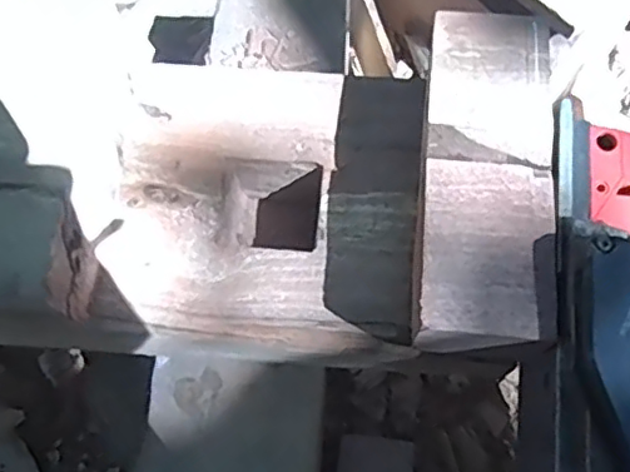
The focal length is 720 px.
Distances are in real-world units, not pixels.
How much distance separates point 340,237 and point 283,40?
0.652 ft

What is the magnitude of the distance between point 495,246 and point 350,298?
9.5cm

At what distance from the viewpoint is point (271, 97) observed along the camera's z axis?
0.44 m

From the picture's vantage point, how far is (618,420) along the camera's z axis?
0.930 ft

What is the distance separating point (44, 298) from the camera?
0.34 m

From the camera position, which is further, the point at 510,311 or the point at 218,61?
the point at 218,61

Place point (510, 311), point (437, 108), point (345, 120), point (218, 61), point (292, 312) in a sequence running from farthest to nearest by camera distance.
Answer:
point (218, 61) → point (345, 120) → point (292, 312) → point (437, 108) → point (510, 311)

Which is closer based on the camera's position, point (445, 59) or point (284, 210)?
point (445, 59)

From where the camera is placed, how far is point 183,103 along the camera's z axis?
439mm

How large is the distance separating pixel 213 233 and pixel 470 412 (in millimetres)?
272

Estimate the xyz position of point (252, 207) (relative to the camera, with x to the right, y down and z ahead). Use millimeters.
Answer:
(-42, -19, 484)

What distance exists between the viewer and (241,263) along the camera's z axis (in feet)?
1.32

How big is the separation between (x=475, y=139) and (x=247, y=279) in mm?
145

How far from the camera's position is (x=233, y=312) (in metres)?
0.39

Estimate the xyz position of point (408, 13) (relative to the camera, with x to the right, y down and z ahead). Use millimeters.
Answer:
(86, -204, 649)

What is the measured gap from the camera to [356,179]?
0.42 metres

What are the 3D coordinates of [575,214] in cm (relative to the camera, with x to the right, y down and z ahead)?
(12.4, -1.0, 33.5)

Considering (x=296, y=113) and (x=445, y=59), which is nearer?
(x=445, y=59)

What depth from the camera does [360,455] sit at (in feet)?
1.79

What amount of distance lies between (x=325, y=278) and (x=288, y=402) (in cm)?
9.1

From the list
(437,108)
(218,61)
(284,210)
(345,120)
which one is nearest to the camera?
(437,108)

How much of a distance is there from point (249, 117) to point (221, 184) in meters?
0.05

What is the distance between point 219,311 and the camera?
39.2 centimetres
